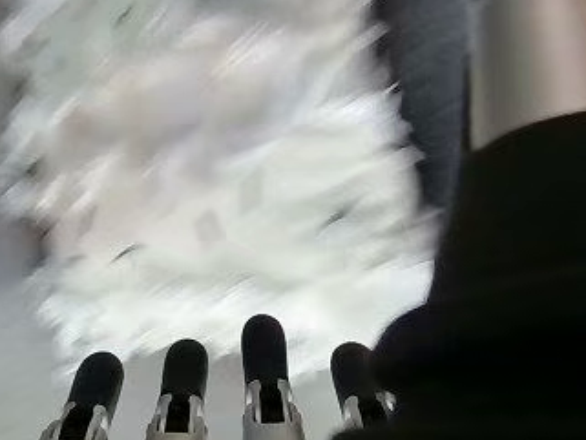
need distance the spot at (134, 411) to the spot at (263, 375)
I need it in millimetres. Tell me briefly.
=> I get 522 mm.
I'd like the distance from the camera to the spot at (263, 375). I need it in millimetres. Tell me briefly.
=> Maybe 135 mm.
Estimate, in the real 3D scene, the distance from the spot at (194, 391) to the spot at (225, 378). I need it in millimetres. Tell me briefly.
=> About 554 mm apart.
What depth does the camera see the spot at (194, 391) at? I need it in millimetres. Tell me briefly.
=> 139 mm from the camera.
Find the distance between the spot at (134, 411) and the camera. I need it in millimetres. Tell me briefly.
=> About 599 mm.
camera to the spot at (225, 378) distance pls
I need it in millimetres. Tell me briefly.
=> It's 670 mm away.
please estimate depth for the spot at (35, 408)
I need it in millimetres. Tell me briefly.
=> About 535 mm from the camera.
